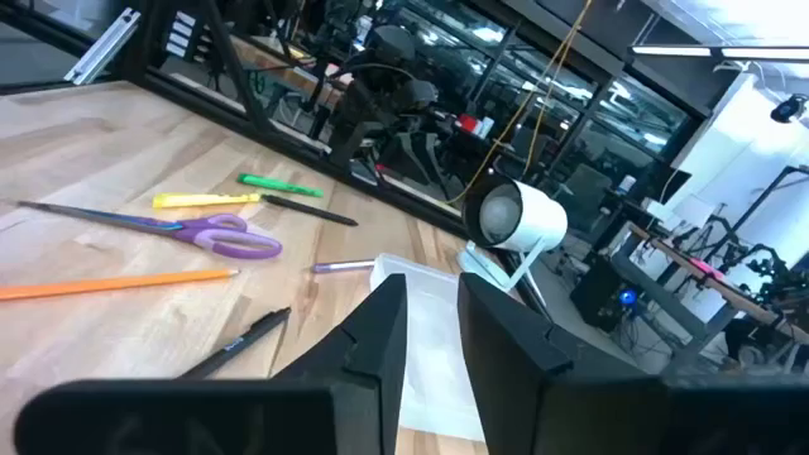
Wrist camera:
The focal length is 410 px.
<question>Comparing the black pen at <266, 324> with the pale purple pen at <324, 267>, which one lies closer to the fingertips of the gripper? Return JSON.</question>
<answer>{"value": "black pen"}</answer>
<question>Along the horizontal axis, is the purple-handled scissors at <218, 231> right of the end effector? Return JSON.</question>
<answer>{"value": false}</answer>
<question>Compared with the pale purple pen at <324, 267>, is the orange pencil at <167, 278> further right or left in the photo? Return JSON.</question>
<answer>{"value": "left"}</answer>
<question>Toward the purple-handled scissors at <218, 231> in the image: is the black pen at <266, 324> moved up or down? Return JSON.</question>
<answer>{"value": "up"}</answer>
